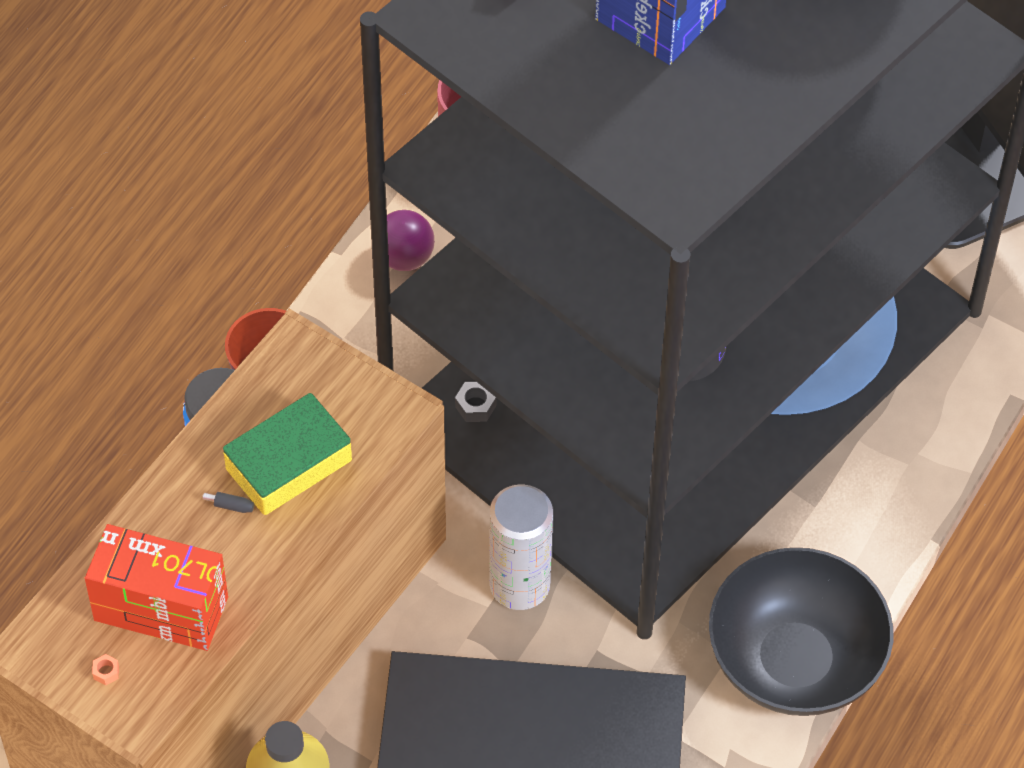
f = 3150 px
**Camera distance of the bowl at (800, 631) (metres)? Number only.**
2.73

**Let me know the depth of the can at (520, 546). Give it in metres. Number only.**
2.64

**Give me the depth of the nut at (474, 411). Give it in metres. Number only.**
2.82

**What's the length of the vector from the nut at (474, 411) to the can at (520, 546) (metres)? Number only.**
0.21

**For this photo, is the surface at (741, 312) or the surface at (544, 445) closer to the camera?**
surface at (741, 312)

